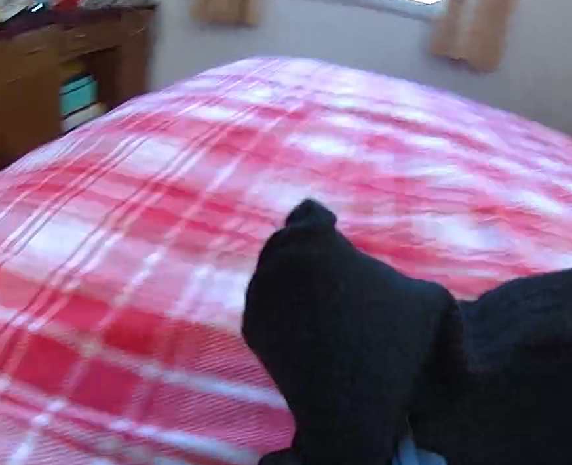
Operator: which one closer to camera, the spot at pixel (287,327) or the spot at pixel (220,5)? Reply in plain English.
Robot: The spot at pixel (287,327), by the look of it.
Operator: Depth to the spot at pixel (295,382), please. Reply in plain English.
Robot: Looks like 0.11 meters.
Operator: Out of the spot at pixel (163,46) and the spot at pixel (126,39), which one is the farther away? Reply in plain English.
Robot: The spot at pixel (163,46), by depth.
